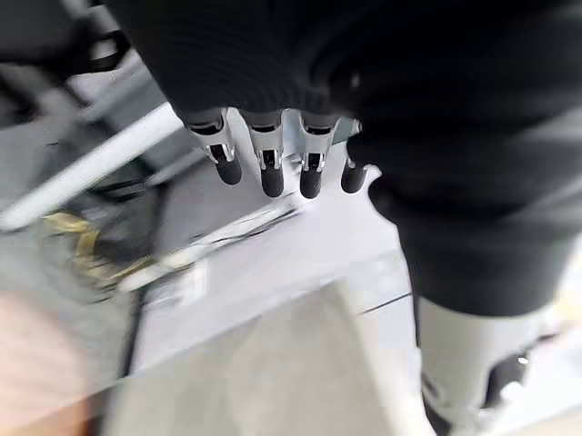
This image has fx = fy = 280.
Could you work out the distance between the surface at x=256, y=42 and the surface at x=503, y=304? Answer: The distance is about 8.3 cm.
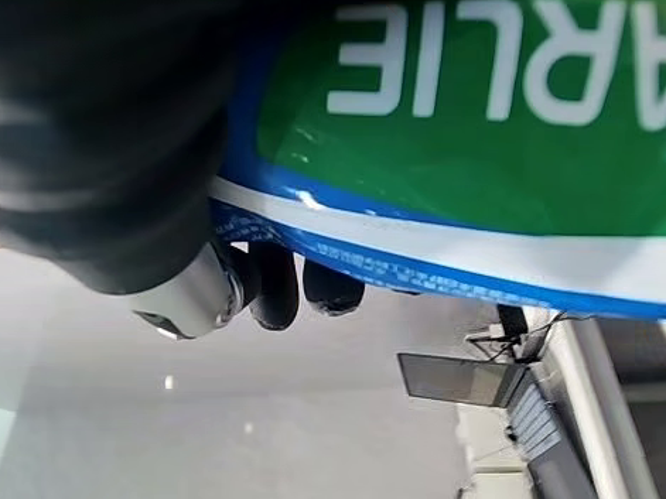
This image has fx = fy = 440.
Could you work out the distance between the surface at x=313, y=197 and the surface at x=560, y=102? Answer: The distance is about 4.6 cm.
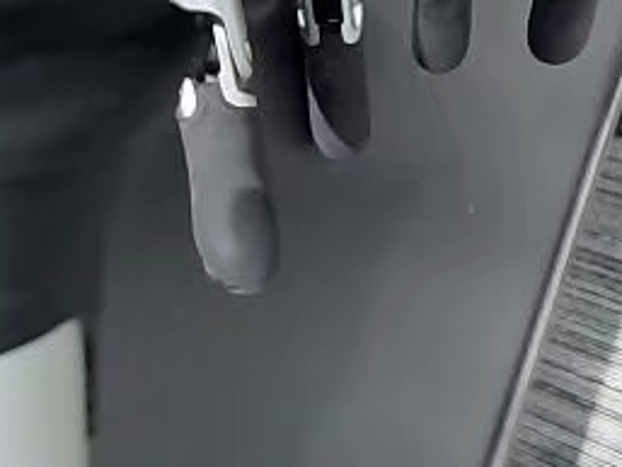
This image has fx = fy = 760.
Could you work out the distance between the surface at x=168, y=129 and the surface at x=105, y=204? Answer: The distance is about 6.9 cm.
